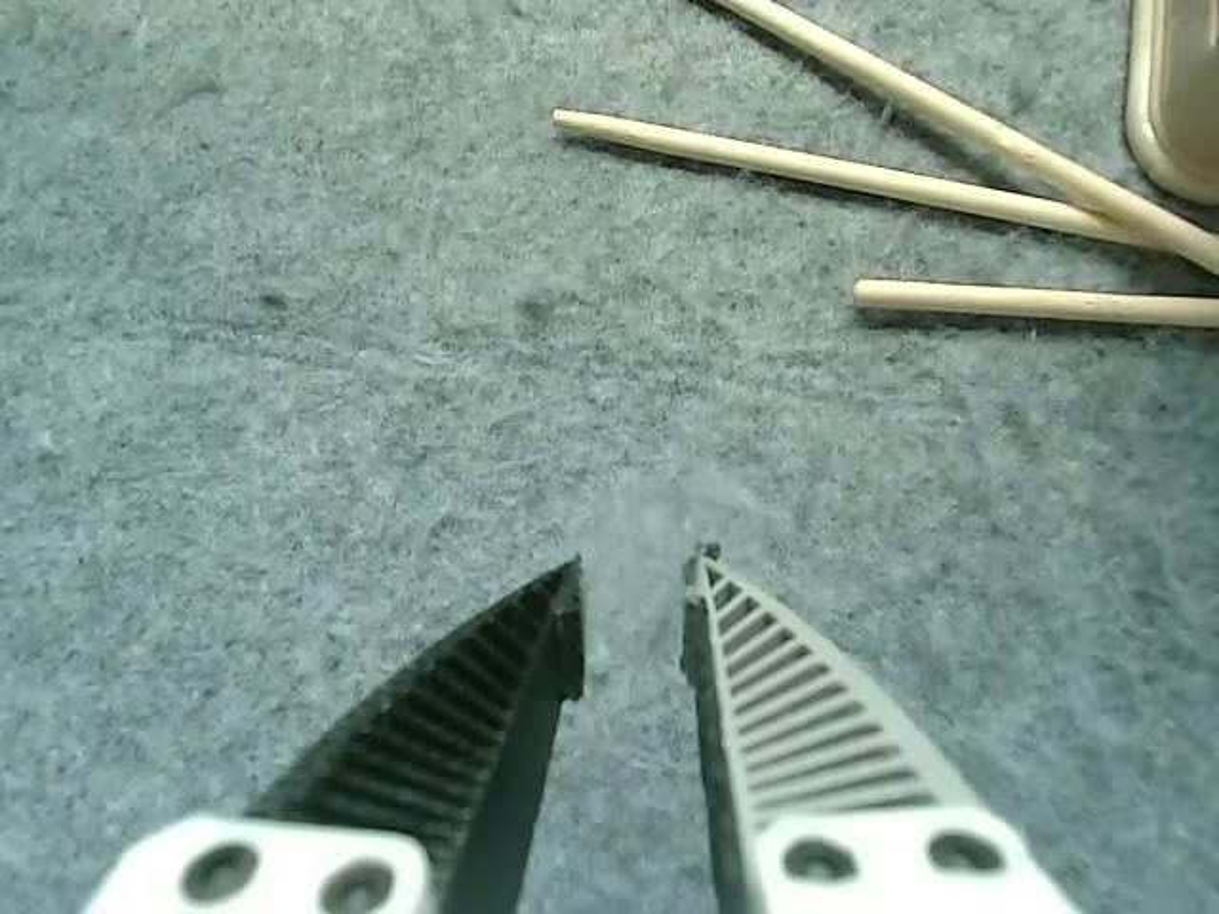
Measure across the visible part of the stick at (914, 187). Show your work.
Real span ~ 12.4 cm
Edge pixels: (552, 117), (1124, 229)
Span in pixels = sqrt((1124 - 552)**2 + (229 - 117)**2) = 583 px
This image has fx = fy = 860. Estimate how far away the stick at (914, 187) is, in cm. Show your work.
Depth = focal length * real span / span in pixels = 860 * 12.4 / 583 = 18.3 cm
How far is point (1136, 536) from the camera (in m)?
0.163
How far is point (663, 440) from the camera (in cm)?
18.0
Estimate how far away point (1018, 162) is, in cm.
17.9
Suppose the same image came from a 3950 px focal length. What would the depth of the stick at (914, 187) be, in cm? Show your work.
Depth = focal length * real span / span in pixels = 3950 * 12.4 / 583 = 84.0 cm
